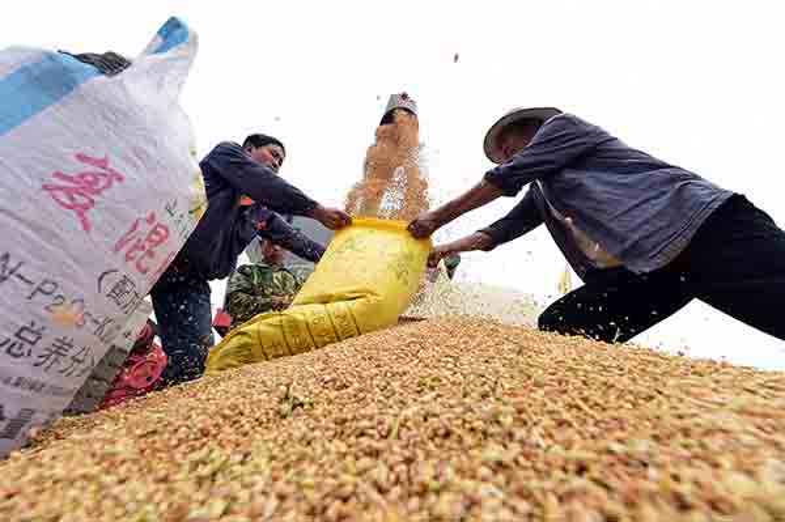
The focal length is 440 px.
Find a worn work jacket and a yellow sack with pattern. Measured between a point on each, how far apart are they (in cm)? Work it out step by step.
Worn work jacket: at (602, 198), depth ≈ 152.7 cm
Yellow sack with pattern: at (335, 297), depth ≈ 161.8 cm
Difference in the image plane ≈ 99.7 cm
Depth difference = 161.8 - 152.7 = 9.1 cm
Total distance = sqrt(difference in the image plane^2 + depth difference^2) = sqrt(99.7^2 + 9.1^2) = 100.1 cm
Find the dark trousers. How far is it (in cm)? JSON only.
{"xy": [183, 323], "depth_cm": 189.5}
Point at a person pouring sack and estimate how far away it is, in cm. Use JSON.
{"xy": [229, 241], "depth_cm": 197.4}
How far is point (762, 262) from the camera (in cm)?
126.7
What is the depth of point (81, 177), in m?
0.98
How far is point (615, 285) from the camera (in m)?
1.69
